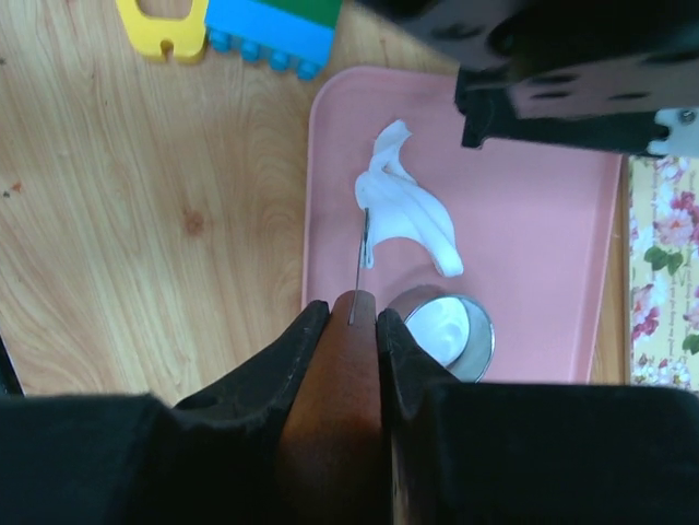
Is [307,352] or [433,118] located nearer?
[307,352]

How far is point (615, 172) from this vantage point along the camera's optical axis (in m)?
0.326

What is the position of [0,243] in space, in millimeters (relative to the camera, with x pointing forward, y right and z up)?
(259, -188, 10)

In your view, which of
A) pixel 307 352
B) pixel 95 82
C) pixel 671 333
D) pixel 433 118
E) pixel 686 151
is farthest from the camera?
pixel 671 333

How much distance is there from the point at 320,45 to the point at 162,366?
207 millimetres

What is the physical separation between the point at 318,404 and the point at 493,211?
0.259 m

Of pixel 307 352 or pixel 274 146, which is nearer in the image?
pixel 307 352

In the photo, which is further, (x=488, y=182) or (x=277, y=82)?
(x=488, y=182)

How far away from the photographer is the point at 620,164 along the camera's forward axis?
0.334 meters

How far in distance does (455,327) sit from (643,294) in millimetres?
165

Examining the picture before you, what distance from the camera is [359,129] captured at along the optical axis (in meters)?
0.289

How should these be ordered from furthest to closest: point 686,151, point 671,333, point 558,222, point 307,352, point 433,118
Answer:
point 671,333, point 558,222, point 433,118, point 686,151, point 307,352

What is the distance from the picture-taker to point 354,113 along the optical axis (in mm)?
287

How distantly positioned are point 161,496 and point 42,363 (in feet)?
0.942

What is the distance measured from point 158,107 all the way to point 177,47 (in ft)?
0.115

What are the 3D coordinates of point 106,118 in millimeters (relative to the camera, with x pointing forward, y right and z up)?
(260, -132, 78)

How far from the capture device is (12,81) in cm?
24.7

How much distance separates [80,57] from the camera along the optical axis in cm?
25.2

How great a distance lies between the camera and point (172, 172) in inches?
10.68

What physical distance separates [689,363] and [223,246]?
38.7 cm

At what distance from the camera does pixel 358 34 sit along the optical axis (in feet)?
0.917

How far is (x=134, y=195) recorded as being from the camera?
0.269 meters

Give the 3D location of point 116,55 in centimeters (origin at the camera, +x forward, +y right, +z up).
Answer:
(25.5, -12.5, 11.1)
